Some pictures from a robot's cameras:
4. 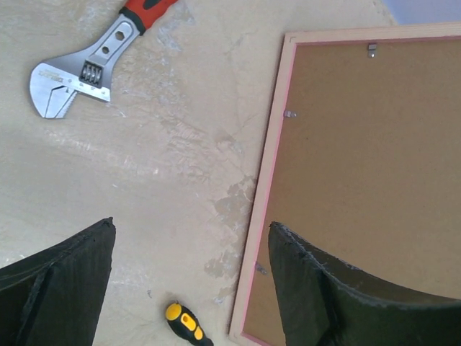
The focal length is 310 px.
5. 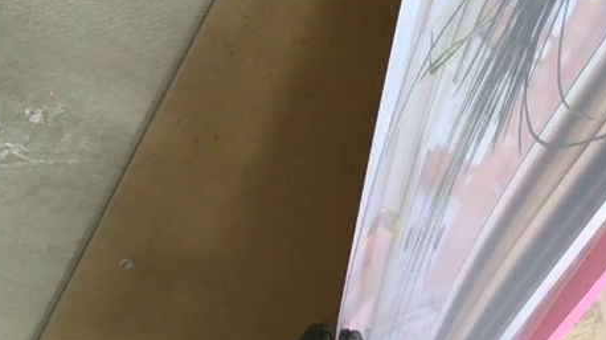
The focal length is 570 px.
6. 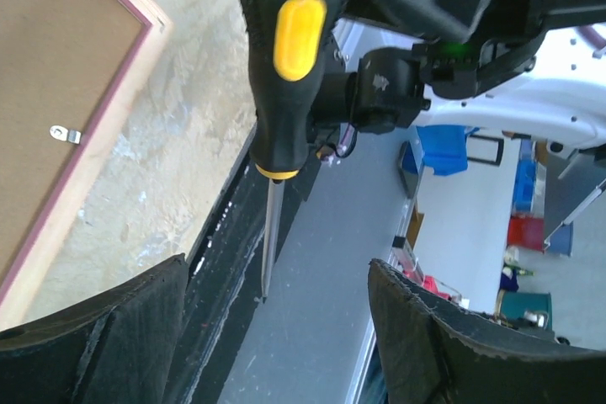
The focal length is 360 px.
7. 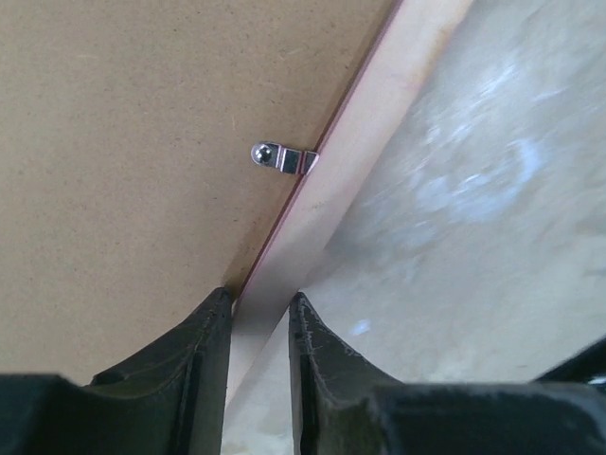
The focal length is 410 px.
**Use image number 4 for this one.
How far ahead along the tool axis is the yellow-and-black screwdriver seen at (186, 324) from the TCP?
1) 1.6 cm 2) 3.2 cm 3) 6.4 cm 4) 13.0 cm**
2)

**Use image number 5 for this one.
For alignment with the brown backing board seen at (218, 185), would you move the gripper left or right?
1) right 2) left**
2)

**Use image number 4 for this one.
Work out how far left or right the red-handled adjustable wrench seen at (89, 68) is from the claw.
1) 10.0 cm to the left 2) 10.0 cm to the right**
1)

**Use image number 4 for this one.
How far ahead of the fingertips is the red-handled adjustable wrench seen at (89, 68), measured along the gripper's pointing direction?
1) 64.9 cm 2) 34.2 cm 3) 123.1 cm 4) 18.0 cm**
4)

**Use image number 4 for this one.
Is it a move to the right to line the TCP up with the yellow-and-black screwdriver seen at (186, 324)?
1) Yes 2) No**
2)

